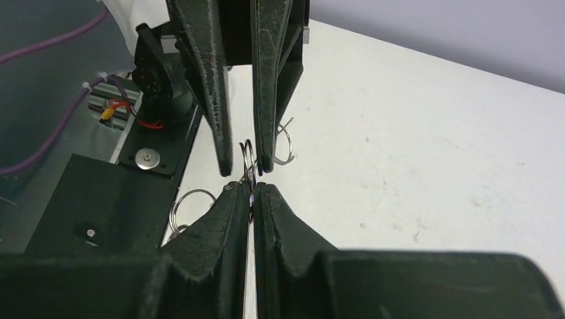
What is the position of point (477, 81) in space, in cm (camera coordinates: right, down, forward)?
(35.5, -14.4, 70.3)

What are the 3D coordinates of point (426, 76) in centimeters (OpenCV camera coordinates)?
(25.2, -14.6, 67.2)

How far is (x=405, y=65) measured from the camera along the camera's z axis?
2.209ft

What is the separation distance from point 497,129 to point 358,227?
13.40 inches

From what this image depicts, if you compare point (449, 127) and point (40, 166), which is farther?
point (449, 127)

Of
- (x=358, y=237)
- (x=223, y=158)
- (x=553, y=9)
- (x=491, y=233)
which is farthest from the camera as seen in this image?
(x=553, y=9)

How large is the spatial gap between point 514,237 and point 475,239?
0.068 meters

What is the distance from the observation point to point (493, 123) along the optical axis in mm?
660

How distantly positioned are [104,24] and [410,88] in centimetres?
50.0

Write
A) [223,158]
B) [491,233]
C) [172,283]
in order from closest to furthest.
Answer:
[172,283] < [223,158] < [491,233]

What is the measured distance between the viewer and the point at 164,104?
45.2 cm

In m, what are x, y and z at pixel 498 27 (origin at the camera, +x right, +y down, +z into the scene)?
(0.370, -0.227, 0.657)

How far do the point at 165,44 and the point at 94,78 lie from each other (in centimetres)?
18.3

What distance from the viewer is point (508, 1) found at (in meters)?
0.612

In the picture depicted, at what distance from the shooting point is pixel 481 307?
0.105ft

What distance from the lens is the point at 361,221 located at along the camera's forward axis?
50.3 cm

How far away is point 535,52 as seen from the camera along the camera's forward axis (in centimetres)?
69.4

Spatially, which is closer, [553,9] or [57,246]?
[57,246]

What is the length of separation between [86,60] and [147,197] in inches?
8.88

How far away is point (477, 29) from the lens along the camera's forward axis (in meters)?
0.667

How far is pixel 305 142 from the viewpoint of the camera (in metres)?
0.539

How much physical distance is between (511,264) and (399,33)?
72.8 cm

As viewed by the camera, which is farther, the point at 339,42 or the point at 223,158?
the point at 339,42
